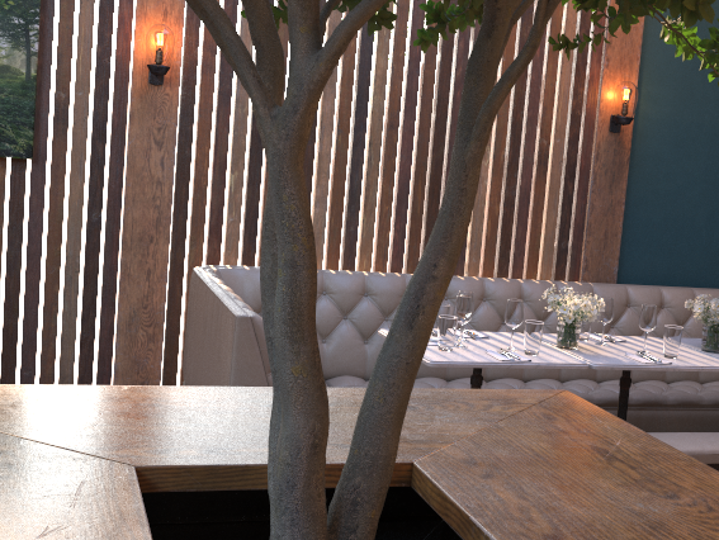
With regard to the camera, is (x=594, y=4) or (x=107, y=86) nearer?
(x=594, y=4)

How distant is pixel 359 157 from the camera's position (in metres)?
6.44

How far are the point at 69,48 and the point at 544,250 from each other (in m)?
2.94

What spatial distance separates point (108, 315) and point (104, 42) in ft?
4.73

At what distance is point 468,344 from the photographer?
540 centimetres

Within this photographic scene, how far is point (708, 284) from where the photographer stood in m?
7.19

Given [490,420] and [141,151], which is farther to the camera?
[141,151]

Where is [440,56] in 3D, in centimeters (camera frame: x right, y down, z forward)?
(47, -124, 648)

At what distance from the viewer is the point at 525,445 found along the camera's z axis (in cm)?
234

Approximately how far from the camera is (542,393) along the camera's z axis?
113 inches

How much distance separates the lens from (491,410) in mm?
2639

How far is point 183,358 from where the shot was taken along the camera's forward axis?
6.33 m

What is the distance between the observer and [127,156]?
6104 millimetres

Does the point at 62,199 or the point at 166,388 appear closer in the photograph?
the point at 166,388

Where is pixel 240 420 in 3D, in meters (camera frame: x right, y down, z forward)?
(-0.25, 0.31, 2.39)

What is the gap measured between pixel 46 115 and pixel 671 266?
12.7 feet

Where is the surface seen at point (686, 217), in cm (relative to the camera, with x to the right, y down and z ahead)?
(211, -34, 709)

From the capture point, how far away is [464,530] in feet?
6.17

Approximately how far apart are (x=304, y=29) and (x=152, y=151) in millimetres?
4647

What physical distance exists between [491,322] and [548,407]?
149 inches

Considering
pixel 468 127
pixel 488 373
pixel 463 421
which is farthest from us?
pixel 488 373

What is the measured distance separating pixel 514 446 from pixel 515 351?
118 inches

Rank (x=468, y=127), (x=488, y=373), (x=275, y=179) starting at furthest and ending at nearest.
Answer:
1. (x=488, y=373)
2. (x=468, y=127)
3. (x=275, y=179)
